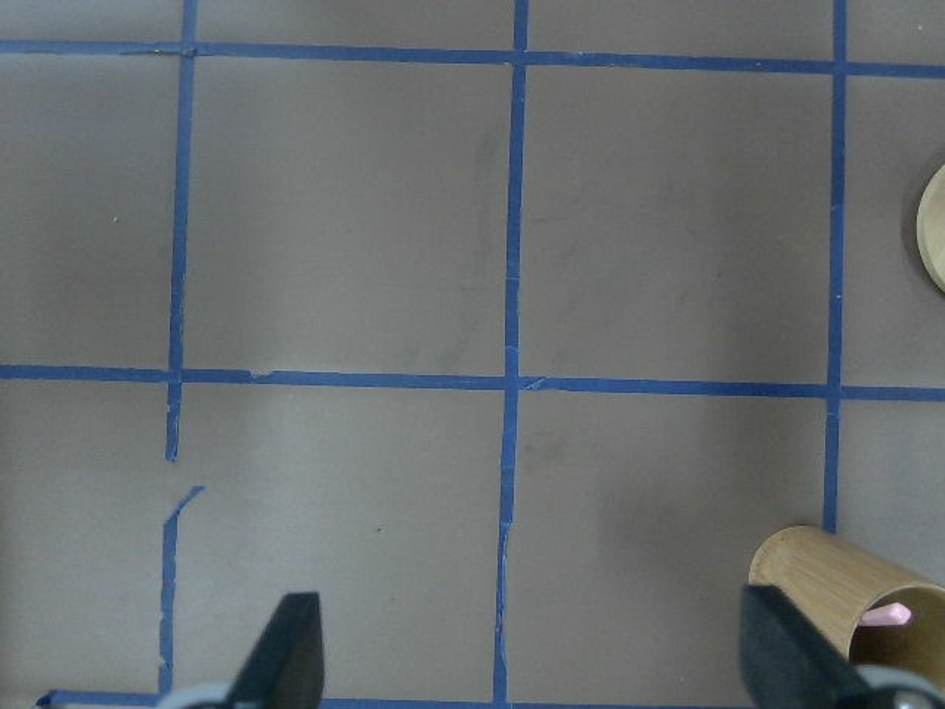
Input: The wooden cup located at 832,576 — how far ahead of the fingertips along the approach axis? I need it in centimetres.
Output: 24.7 cm
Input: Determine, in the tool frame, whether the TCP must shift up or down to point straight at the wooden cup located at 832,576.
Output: Down
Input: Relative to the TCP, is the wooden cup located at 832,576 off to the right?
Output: Yes
